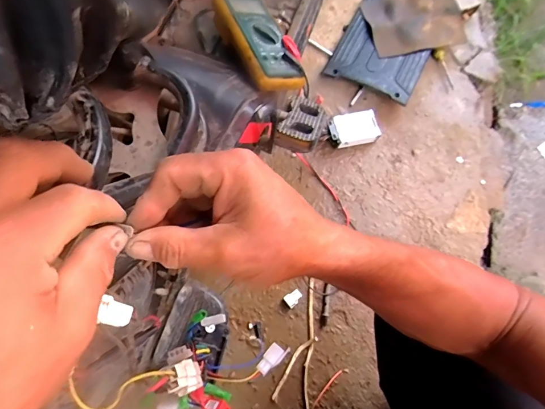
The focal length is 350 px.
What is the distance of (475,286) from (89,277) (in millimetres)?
299

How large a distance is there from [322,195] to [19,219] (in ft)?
2.30

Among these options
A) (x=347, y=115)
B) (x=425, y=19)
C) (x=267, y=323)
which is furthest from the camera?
(x=425, y=19)

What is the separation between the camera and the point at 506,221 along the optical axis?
1003 millimetres

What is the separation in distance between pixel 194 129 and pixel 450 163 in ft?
2.35

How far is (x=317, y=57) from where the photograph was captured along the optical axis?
2.983 ft

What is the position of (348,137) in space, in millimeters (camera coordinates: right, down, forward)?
(181, -159, 832)

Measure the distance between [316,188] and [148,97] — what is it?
51.3 centimetres

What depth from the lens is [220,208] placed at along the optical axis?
0.22 metres

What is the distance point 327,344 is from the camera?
74.2 cm

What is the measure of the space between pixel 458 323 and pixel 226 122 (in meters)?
0.35

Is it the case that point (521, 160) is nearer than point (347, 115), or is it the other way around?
point (347, 115)

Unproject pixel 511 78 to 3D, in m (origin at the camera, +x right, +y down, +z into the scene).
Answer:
(0.830, -0.439, 1.194)

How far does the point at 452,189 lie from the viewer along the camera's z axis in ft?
2.72

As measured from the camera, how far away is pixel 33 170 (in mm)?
175

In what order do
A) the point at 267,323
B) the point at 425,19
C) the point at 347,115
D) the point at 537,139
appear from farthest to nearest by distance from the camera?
1. the point at 537,139
2. the point at 425,19
3. the point at 347,115
4. the point at 267,323

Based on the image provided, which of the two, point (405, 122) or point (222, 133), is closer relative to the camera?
point (222, 133)

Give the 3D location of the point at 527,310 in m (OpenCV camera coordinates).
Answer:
(0.223, 0.093, 0.304)

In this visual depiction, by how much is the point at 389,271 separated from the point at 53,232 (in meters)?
0.21

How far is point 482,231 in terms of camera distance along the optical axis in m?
0.81

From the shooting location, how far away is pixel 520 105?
1117 mm

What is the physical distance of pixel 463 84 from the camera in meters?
0.92

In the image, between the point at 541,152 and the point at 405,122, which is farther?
the point at 541,152
